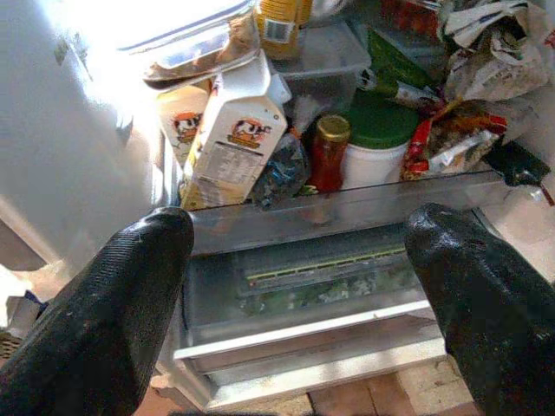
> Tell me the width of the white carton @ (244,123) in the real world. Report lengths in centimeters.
Close to 7.9 centimeters.
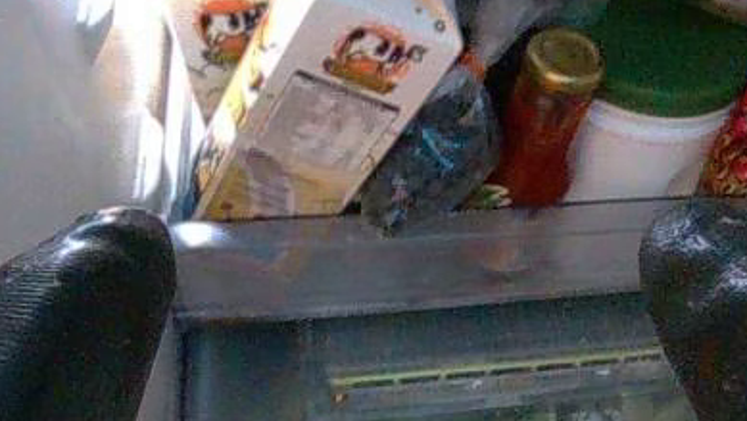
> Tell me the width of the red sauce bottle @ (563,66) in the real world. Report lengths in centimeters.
Close to 3.7 centimeters.
